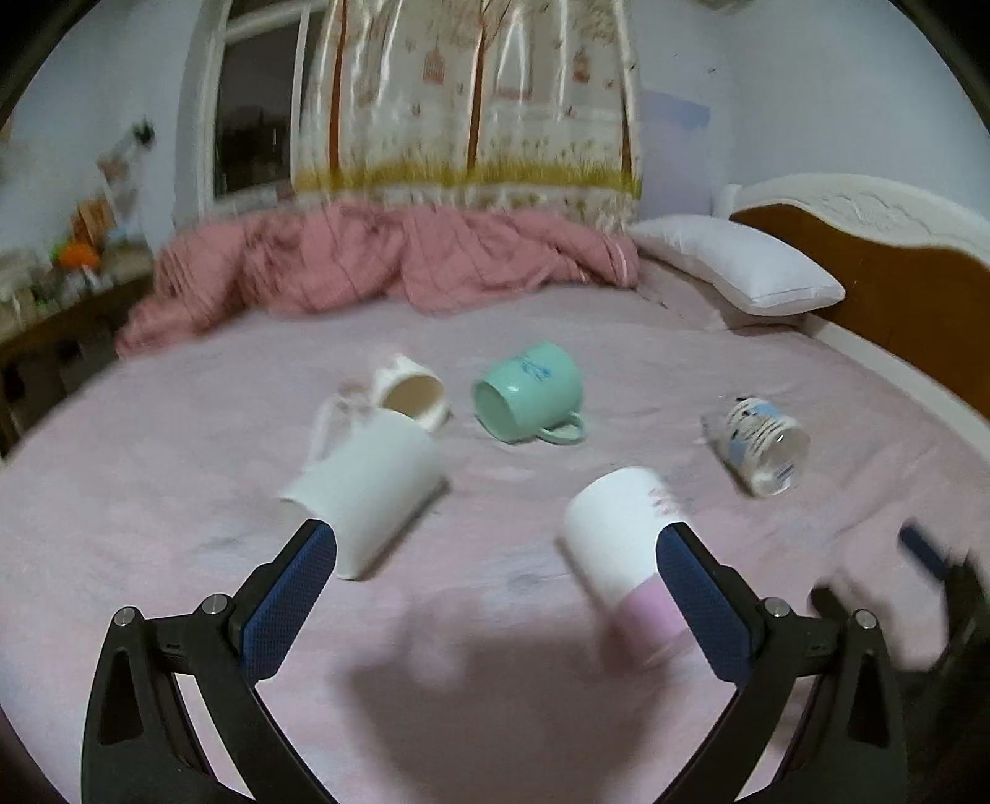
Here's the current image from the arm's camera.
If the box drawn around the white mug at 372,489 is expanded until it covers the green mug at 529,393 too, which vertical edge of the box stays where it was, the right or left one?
Left

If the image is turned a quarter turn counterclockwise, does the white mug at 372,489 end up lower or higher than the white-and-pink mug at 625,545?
Lower

